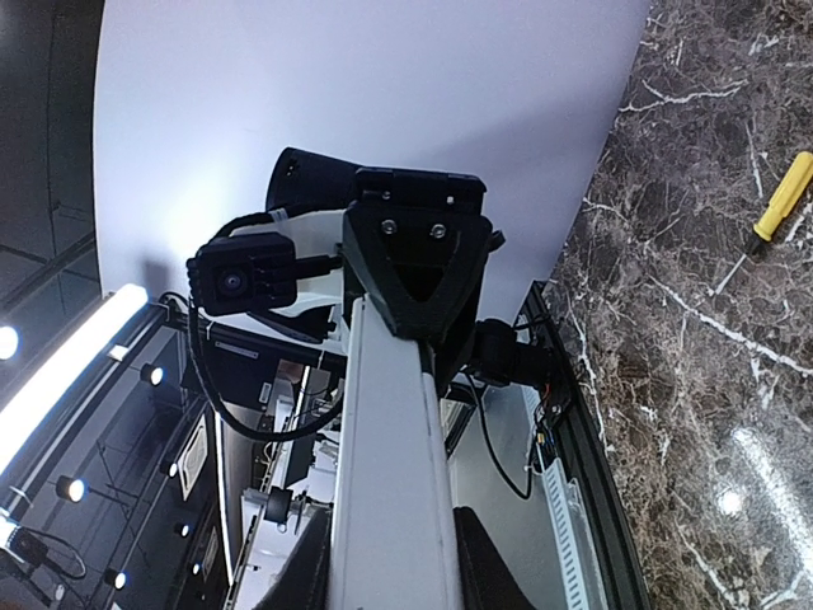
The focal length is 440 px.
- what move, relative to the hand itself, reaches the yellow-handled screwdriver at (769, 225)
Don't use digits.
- Right by three hundred millimetres; up by thirty-five millimetres; forward by one hundred ninety-eight millimetres
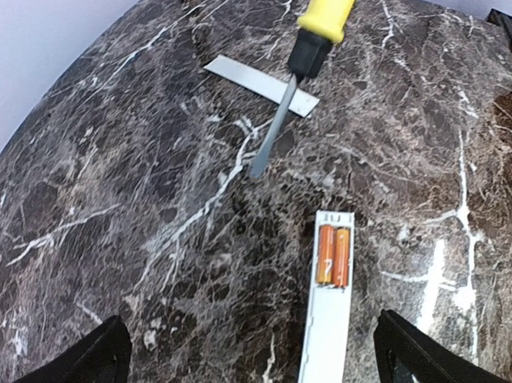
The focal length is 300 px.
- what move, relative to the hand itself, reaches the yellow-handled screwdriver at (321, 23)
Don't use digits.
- Right by twenty-five millimetres; up by ninety-nine millimetres; forward by forty-eight millimetres
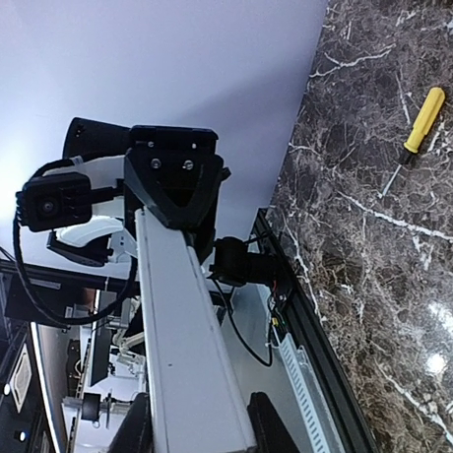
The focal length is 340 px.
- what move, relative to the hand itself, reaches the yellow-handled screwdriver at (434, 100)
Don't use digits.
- Right by two hundred fifty-two millimetres; up by ninety-seven millimetres; forward by two hundred sixty-three millimetres
